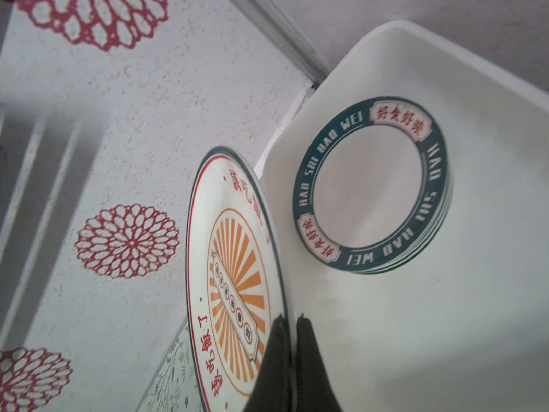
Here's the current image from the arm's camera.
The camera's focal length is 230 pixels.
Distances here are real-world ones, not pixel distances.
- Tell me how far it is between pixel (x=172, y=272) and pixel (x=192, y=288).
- About 39.2 cm apart.
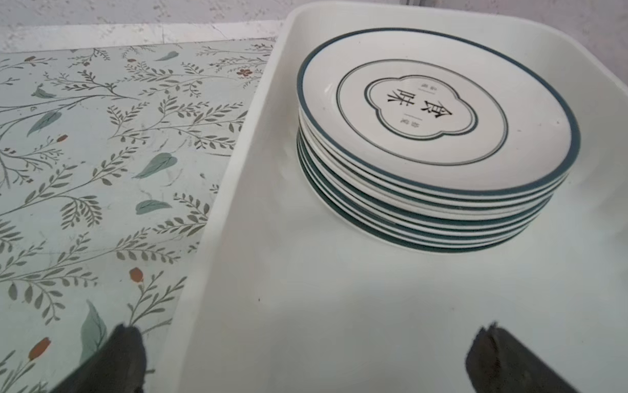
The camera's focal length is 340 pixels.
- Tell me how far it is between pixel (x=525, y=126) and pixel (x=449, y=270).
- About 9.9 cm apart.
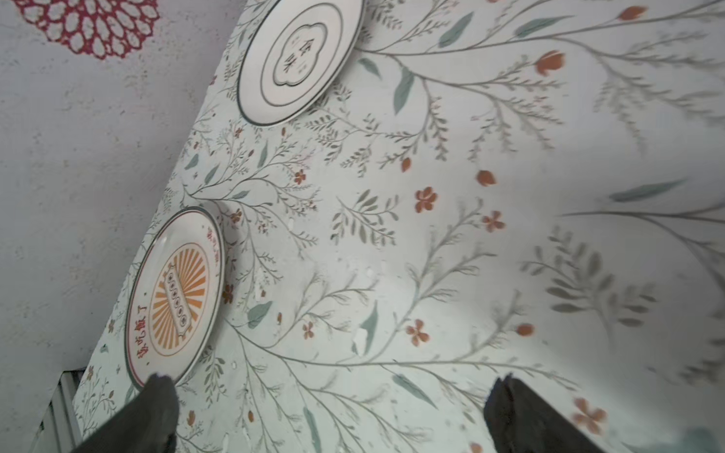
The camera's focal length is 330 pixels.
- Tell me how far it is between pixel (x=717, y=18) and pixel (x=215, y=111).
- About 46.1 cm apart.
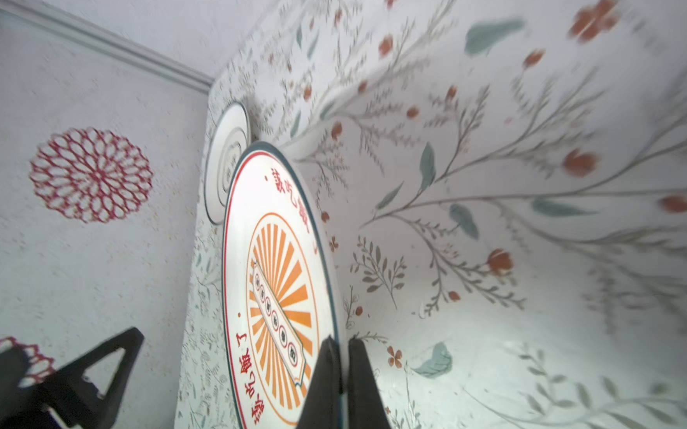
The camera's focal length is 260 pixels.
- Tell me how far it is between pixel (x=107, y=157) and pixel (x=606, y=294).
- About 71.5 cm apart.
